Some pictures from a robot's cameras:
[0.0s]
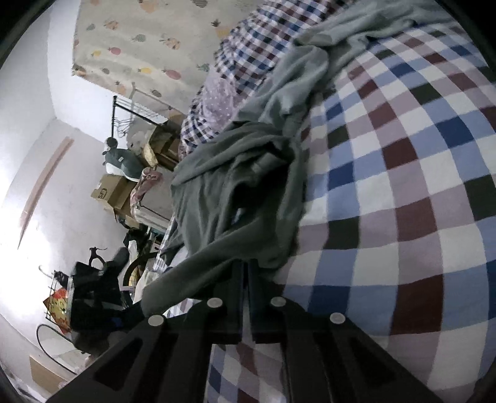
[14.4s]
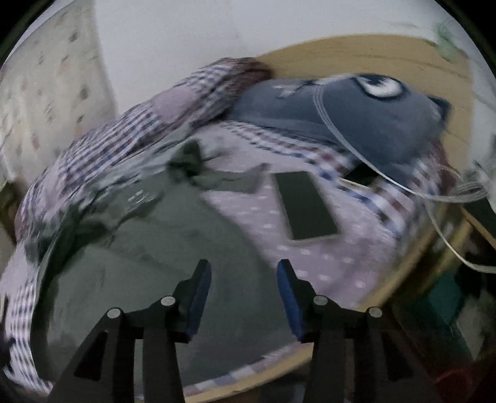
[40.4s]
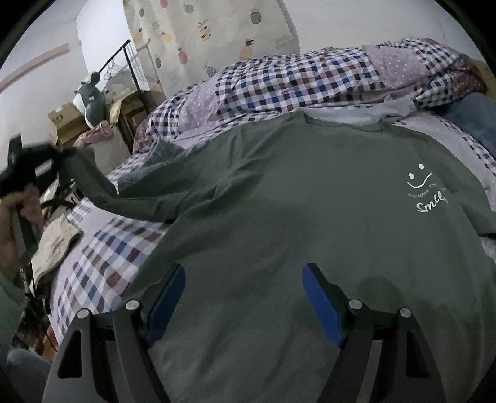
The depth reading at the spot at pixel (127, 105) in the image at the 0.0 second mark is 119.8 cm.
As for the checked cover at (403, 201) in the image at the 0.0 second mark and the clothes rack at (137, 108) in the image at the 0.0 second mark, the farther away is the clothes rack.
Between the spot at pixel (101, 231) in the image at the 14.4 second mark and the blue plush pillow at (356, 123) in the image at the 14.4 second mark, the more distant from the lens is the spot at pixel (101, 231) in the image at the 14.4 second mark.
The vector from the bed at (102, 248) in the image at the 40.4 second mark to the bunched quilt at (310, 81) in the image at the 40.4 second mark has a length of 77.5 cm.
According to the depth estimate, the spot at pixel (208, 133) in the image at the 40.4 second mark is 66.4 cm from the camera.
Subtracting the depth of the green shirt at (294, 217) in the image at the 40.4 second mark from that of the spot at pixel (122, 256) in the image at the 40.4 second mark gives 3.6 cm.
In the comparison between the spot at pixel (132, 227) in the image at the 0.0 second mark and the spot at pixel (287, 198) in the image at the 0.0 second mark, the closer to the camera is the spot at pixel (287, 198) in the image at the 0.0 second mark.
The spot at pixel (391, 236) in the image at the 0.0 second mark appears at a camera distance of 8.0 cm.
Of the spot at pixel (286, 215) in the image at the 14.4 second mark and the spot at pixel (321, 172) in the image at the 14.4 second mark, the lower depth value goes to the spot at pixel (286, 215) in the image at the 14.4 second mark.
